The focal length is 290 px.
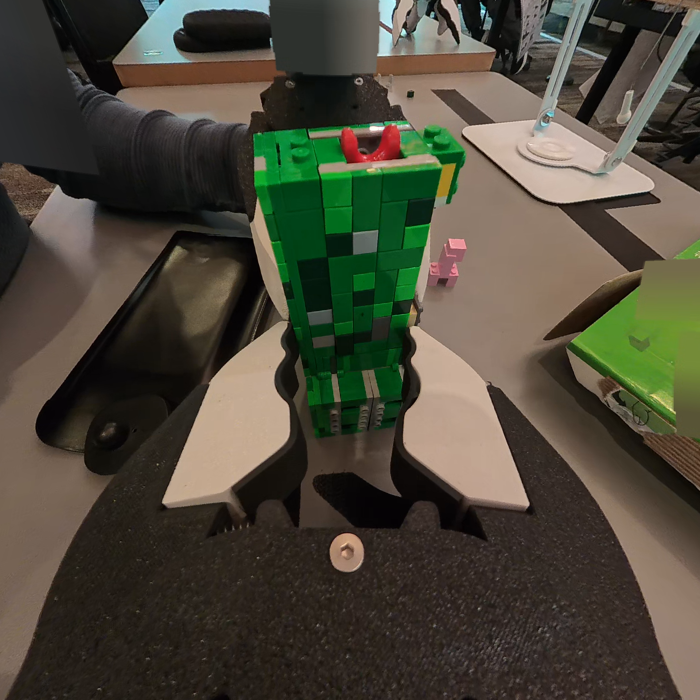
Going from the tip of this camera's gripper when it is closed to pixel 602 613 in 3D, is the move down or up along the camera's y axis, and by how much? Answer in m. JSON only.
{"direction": "down", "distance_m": 0.051}

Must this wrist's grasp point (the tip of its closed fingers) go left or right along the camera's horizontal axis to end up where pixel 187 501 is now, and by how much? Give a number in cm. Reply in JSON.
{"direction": "left", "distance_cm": 3.4}

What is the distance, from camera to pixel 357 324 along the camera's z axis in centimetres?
11.9

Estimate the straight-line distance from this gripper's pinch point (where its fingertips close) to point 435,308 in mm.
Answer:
127

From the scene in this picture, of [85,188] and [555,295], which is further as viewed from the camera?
[85,188]

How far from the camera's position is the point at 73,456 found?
17.2 centimetres

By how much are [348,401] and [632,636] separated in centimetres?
10.7

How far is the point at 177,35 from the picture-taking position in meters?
0.57

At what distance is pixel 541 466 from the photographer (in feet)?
0.22

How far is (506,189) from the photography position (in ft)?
1.17

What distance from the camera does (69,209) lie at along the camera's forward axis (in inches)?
12.48

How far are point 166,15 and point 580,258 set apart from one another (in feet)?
3.84

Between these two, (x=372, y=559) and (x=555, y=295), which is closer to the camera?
(x=372, y=559)

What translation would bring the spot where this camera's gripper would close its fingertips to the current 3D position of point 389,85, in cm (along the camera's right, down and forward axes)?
(7.5, -49.8, 42.0)

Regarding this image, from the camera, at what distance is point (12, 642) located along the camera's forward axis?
0.13 metres

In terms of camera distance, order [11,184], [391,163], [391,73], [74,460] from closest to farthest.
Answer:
[391,163] → [74,460] → [391,73] → [11,184]

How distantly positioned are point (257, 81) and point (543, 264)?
25.23 inches

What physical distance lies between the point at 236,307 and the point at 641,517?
28.5 centimetres

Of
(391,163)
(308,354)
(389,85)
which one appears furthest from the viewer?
(389,85)

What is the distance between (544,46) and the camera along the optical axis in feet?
11.75

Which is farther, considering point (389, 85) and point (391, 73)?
point (391, 73)

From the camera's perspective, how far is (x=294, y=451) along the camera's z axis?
7.2 centimetres

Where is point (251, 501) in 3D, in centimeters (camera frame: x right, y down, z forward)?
(-2.2, 3.3, 6.4)

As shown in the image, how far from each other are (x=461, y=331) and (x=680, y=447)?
0.13 m

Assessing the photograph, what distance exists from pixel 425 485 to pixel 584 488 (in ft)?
0.11

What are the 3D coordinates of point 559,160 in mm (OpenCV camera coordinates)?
(274, -248, 384)

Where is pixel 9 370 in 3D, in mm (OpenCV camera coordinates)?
(-236, 14, 204)
